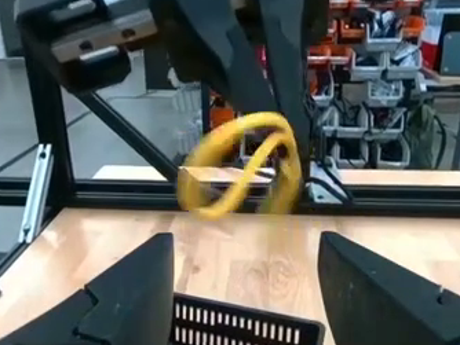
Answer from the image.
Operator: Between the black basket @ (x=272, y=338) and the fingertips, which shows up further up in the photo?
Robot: The fingertips are further up in the photo.
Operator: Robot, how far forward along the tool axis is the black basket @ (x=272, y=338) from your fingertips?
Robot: Approx. 0.217 m.
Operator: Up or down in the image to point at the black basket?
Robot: Down in the wrist-cam view.
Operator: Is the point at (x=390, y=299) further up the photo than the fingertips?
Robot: No.
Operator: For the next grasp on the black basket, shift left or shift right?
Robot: My answer: right.
